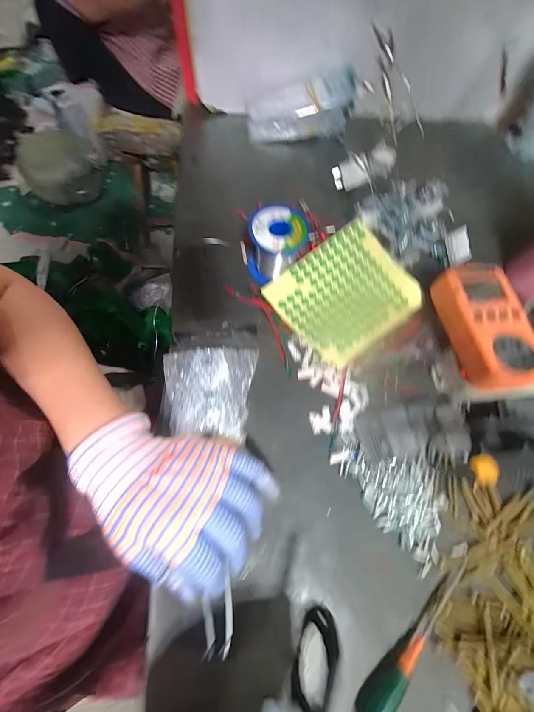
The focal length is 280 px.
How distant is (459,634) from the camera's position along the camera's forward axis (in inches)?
9.19

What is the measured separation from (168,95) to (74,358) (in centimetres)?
96.8

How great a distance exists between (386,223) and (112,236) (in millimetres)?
1511

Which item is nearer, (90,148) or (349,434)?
(349,434)

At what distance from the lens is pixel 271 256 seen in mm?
315

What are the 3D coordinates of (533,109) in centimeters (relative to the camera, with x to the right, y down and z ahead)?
(42.9, -39.8, 45.5)

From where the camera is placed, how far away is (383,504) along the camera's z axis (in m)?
0.27

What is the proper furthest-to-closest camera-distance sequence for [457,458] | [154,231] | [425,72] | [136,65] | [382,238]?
[154,231]
[136,65]
[425,72]
[382,238]
[457,458]

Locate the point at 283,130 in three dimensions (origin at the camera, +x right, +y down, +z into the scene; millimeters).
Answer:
(25, -352, 439)

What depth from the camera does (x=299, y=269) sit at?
34.1 centimetres

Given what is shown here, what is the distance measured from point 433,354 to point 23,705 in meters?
0.54

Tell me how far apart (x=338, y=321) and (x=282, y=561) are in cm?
24.3

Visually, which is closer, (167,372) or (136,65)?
(167,372)

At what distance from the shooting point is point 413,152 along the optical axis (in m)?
0.43

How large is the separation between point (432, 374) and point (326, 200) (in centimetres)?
31.6

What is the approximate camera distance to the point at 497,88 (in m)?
0.50

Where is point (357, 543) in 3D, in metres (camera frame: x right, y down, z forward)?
(0.081, 0.169, 0.254)

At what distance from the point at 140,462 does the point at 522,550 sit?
0.35m

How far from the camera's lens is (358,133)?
0.48 m

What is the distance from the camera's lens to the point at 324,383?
30.4 cm

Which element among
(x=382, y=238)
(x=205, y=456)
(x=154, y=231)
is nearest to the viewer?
(x=205, y=456)

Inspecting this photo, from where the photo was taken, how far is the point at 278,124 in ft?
1.40

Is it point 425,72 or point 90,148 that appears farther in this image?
point 90,148
